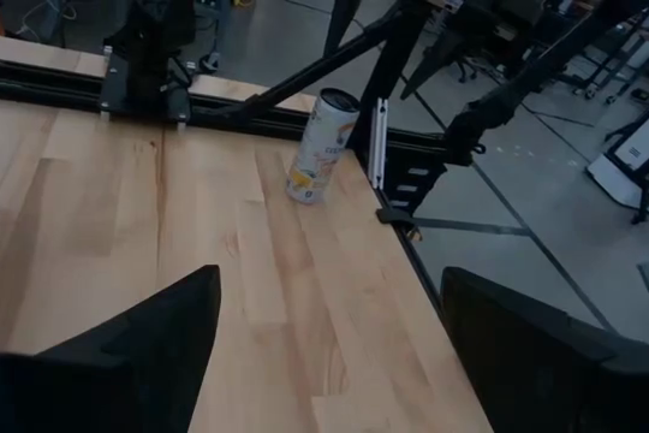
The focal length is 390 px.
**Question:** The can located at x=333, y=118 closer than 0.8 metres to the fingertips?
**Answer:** yes

